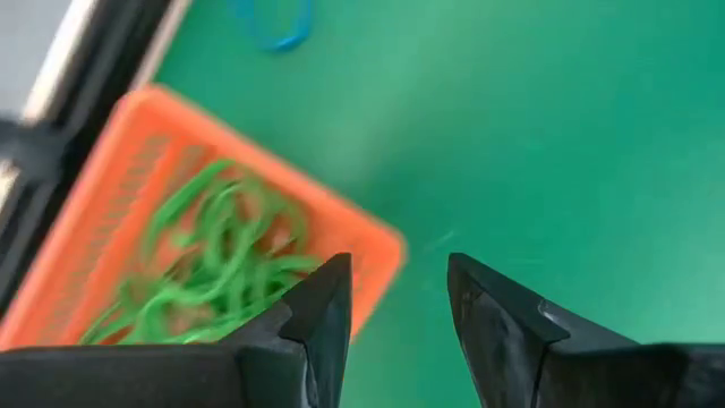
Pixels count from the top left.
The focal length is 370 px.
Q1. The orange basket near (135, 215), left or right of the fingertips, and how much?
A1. 113 mm left.

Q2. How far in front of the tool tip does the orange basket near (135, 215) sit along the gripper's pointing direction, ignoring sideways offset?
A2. About 54 mm.

